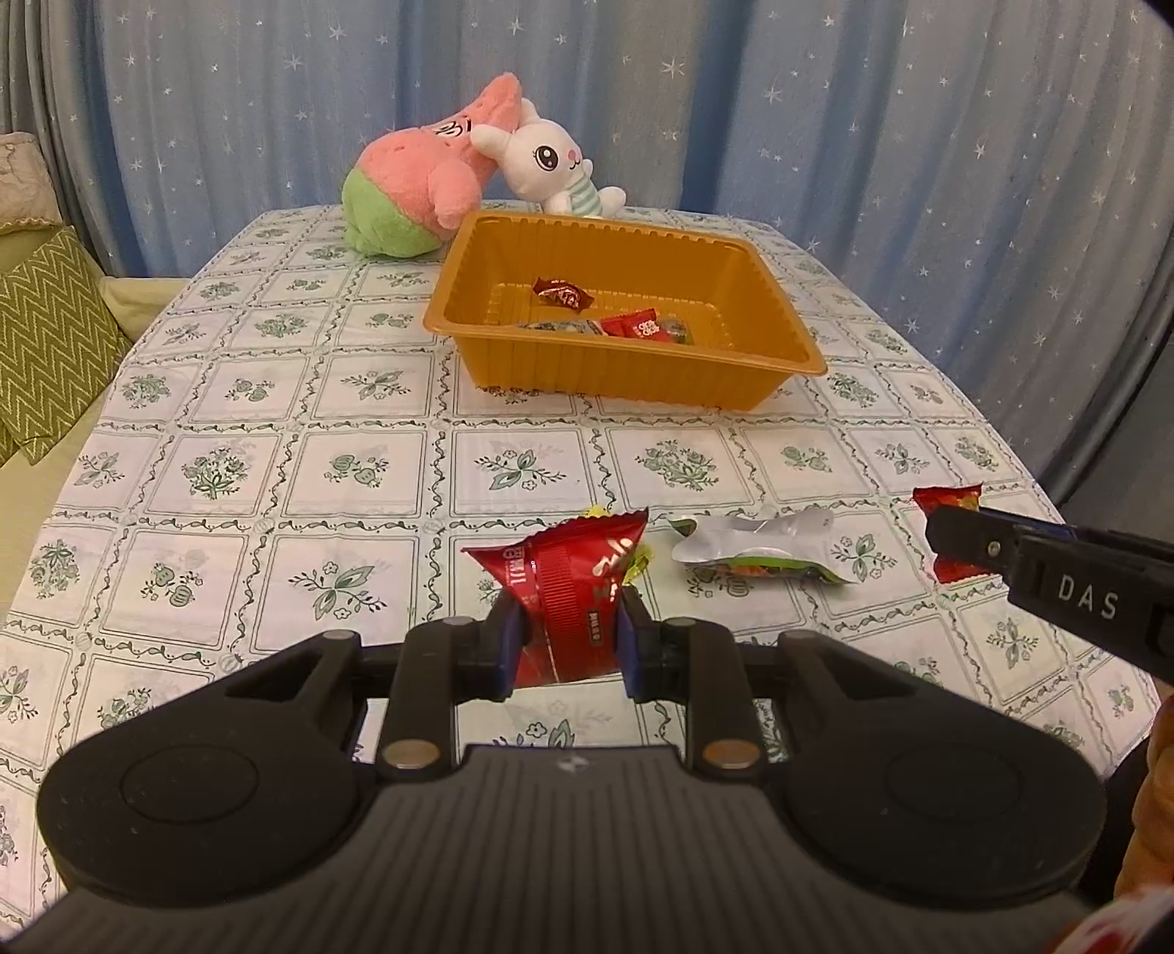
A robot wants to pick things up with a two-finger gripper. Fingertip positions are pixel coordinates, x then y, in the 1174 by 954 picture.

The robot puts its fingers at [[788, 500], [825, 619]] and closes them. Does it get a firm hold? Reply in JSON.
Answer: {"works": true}

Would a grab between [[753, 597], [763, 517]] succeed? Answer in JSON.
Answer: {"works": true}

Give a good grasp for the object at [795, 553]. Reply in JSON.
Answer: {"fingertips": [[738, 507], [773, 616]]}

